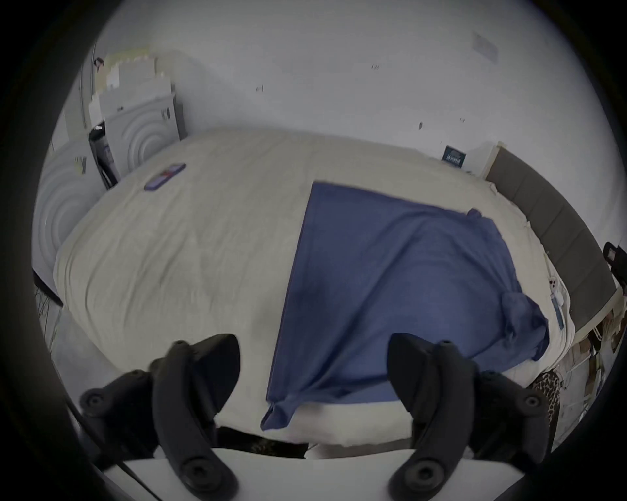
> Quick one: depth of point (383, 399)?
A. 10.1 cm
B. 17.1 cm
B. 17.1 cm
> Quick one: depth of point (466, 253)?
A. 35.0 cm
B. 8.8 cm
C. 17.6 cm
A. 35.0 cm
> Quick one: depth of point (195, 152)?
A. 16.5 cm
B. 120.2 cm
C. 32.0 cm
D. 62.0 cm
D. 62.0 cm
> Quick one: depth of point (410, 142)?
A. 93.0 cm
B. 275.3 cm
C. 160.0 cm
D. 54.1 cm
A. 93.0 cm
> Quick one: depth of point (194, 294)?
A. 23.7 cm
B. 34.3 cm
A. 23.7 cm
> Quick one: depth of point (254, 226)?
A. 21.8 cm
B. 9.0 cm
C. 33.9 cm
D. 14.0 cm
C. 33.9 cm
